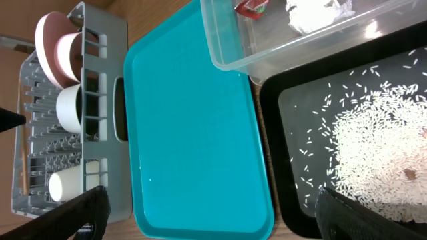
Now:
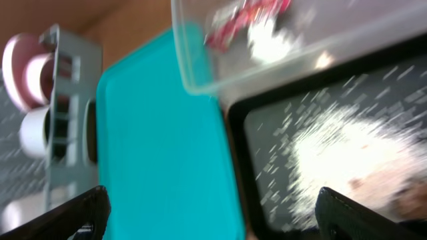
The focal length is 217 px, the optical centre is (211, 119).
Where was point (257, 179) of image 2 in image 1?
[291, 160]
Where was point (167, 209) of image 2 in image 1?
[196, 187]
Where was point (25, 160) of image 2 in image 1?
[65, 132]
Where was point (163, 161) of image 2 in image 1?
[190, 138]
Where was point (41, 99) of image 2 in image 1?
[72, 77]
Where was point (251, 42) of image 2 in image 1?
[291, 5]
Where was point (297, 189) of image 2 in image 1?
[338, 174]
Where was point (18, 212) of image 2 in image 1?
[61, 182]
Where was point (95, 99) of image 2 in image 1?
[123, 75]
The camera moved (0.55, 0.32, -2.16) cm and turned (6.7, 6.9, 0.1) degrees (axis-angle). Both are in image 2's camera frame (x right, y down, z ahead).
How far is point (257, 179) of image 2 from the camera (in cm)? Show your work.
Match in image 1: (291, 160)
Lens distortion: small
With the camera's turn undone = (291, 160) rotated by (-6.7, -6.9, -0.1) degrees = (264, 185)
Parallax in x = 264 - 257 = 7 px, too small to triangulate
Estimated depth ≈ 30.3 cm
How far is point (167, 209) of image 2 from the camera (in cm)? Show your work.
Match in image 1: (196, 187)
Lens distortion: small
With the camera's turn undone = (196, 187) rotated by (-6.7, -6.9, -0.1) degrees = (168, 218)
Parallax in y = 218 - 209 = 9 px, too small to triangulate
Estimated depth ≈ 36.8 cm
